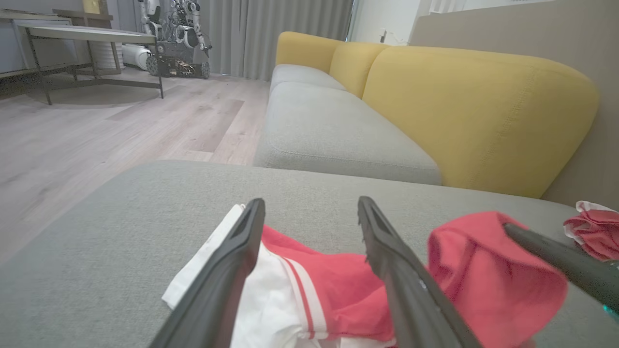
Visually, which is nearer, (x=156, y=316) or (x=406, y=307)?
(x=406, y=307)

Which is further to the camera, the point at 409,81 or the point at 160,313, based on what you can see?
the point at 409,81

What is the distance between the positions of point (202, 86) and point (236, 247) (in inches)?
116.76

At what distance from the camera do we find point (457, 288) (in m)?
0.134

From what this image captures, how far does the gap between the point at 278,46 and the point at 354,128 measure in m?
2.396

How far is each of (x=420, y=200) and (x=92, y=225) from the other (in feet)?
1.618

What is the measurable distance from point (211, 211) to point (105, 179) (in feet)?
3.075

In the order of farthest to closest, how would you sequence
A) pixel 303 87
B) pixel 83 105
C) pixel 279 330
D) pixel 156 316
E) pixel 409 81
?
pixel 83 105 > pixel 303 87 > pixel 409 81 > pixel 156 316 > pixel 279 330

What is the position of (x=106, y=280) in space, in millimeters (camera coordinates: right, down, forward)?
(-195, 92, 217)

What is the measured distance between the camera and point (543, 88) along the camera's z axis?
0.560 m

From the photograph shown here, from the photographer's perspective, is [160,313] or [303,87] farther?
[303,87]

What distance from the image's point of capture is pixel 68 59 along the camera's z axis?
1.854 metres

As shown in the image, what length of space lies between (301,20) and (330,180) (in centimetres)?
355.4

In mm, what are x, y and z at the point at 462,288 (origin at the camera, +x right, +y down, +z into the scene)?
(88, 60, 133)

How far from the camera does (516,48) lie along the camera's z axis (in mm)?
866

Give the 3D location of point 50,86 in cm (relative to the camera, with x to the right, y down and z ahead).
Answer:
(-205.5, -78.4, 173.8)

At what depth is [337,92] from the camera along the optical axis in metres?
1.416

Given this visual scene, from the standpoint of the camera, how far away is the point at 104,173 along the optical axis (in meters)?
0.970

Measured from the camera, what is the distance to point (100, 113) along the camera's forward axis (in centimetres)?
147.3

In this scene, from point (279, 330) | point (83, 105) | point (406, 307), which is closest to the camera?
point (406, 307)

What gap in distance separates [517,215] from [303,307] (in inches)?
19.16

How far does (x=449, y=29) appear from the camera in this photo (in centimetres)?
127.0

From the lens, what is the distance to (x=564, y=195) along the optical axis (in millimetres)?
690
